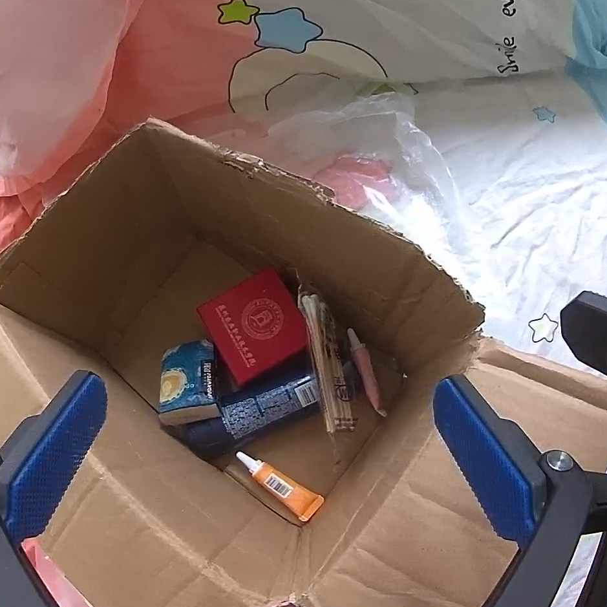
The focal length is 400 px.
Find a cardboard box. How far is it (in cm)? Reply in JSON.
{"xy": [181, 550], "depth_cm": 13.5}
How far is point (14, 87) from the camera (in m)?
0.276
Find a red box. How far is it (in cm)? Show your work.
Location: (257, 326)
Edges: (234, 287), (278, 363)
Span in pixels = √((278 - 234)² + (363 - 287)²) = 88 px
Real span ≈ 6.7 cm
Depth = focal length × real span / span in pixels = 400 × 6.7 / 88 = 30.5 cm
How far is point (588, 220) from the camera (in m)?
0.328
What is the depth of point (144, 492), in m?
0.159
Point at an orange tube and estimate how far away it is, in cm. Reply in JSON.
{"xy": [300, 500], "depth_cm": 25.9}
